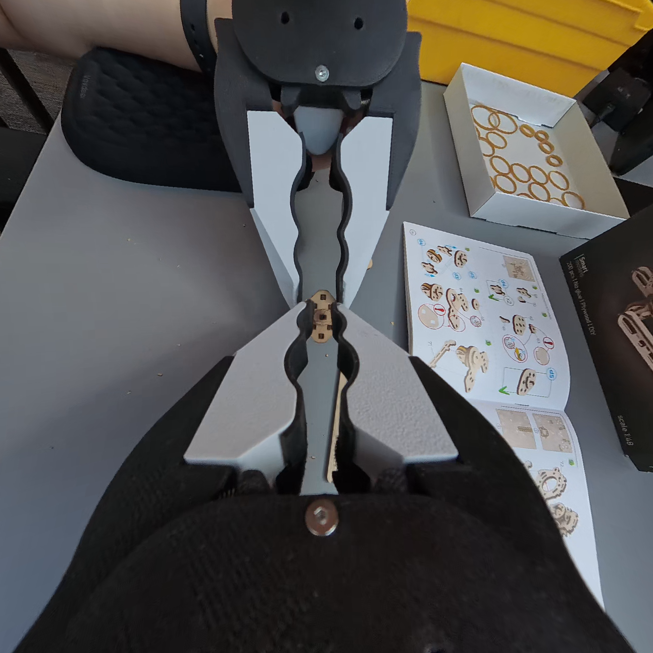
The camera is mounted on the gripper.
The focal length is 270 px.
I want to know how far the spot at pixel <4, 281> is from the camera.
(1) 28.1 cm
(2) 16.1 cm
2
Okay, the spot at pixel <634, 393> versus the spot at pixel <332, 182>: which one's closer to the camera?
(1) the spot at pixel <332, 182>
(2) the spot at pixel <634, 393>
1
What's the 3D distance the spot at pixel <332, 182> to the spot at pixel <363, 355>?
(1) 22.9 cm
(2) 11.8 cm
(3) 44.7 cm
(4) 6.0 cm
2
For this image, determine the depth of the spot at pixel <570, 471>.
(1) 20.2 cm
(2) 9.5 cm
1
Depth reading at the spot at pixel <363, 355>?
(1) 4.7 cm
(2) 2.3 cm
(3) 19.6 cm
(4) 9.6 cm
4
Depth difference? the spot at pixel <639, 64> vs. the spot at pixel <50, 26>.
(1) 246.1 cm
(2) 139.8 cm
2
